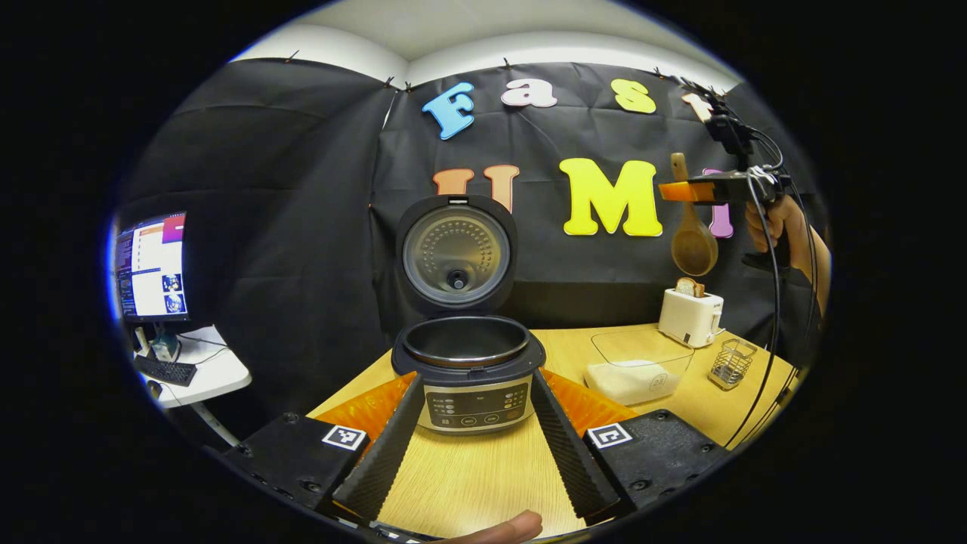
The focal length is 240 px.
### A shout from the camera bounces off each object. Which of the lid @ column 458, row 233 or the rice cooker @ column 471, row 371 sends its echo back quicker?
The rice cooker

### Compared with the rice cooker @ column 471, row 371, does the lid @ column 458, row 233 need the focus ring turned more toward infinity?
Yes

